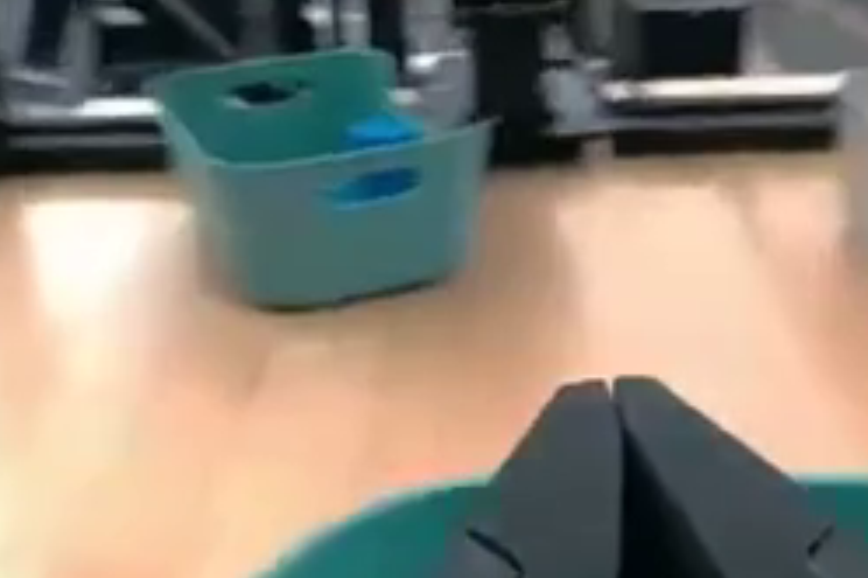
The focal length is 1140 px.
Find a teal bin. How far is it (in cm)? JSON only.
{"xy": [334, 190], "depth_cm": 52.8}
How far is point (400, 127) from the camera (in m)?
0.609
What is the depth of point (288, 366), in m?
0.492
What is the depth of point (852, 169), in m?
0.577
